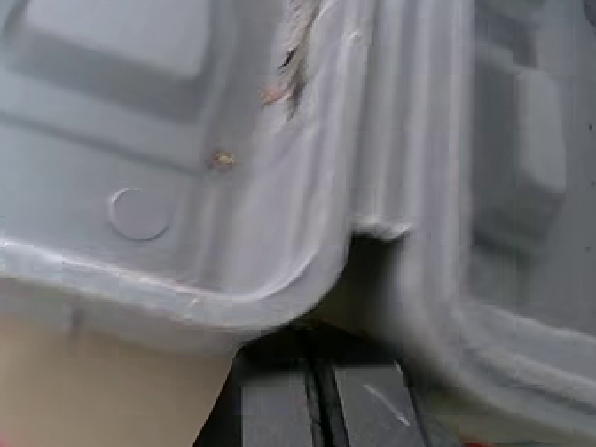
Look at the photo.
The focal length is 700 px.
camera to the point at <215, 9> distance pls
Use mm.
110 mm
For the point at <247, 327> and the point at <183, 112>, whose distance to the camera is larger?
The point at <183, 112>
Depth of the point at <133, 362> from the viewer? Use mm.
85 mm
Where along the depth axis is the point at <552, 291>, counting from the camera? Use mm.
108 mm
